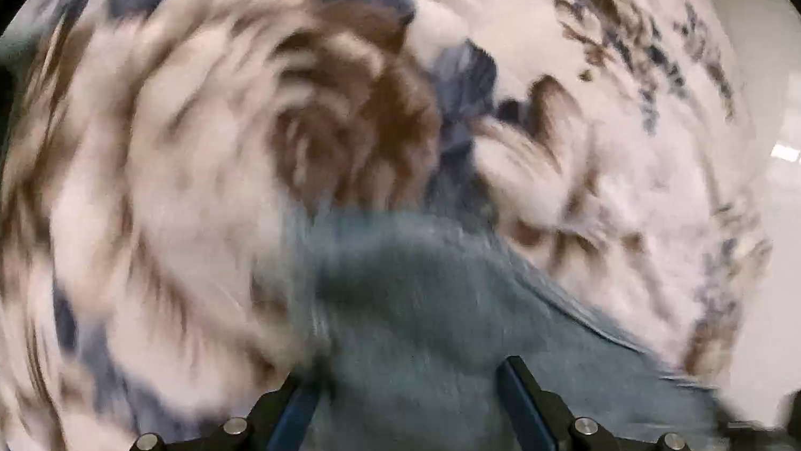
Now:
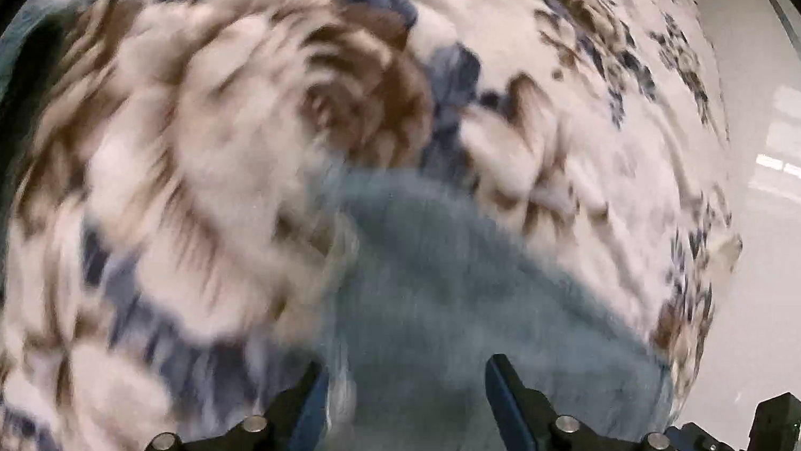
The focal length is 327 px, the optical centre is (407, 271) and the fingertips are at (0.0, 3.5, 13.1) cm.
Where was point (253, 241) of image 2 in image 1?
[226, 307]
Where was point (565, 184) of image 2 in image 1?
[597, 207]
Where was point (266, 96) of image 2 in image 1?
[228, 126]
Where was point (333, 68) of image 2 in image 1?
[309, 83]
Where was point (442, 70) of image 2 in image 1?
[449, 75]
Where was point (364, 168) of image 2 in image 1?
[356, 207]
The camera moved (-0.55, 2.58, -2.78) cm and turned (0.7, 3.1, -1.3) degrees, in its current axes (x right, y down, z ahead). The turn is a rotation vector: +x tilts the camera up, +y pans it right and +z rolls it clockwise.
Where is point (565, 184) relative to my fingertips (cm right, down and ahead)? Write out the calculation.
In image 1: (597, 207)
Lens distortion: too large to triangulate
Estimated depth ≈ 19.2 cm
Right of the camera ≈ 10.4 cm
Down from the camera ≈ -5.7 cm
Offset = (right, down, depth) - fingertips = (10.4, -5.7, 19.2) - (0.0, 3.5, 13.1) = (10.4, -9.2, 6.1) cm
Would closing now pinch that exact spot? no
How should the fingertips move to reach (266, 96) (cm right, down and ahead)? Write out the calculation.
In image 1: (228, 126)
Lens distortion: significant, but it mostly cancels in the depth
Without the rotation = (228, 126) rotated by (-0.7, -3.1, 1.3) degrees = (209, 122)
Disparity in x = 209 - 266 = -57 px
Pixels from centre = 209 - 407 = -198 px
Depth = (focal length · move right - pixels from centre · move ahead) / disparity = (327 · (-0.55) - (-198) · (-2.78)) / (-57) = (-179.85 - 550.44) / (-57) = -730.29 / (-57) = 12.8 cm
Right of the camera ≈ -6.7 cm
Down from the camera ≈ -8.3 cm
Offset = (right, down, depth) - fingertips = (-6.7, -8.3, 12.8) - (0.0, 3.5, 13.1) = (-6.7, -11.8, -0.3) cm
Would closing now pinch that exact spot? no
